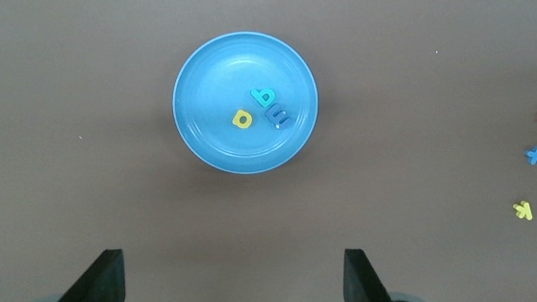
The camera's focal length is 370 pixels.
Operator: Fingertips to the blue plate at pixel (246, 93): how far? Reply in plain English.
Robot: Around 0.376 meters to the blue plate at pixel (246, 93).
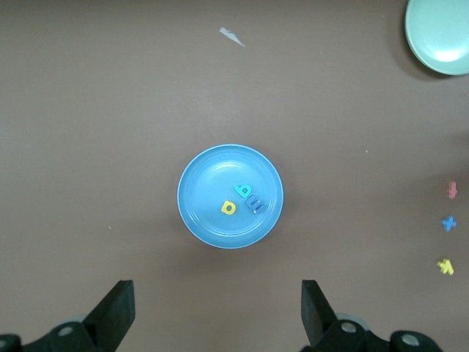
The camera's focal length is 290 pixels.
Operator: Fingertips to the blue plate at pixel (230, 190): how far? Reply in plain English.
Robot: Around 0.389 meters to the blue plate at pixel (230, 190).
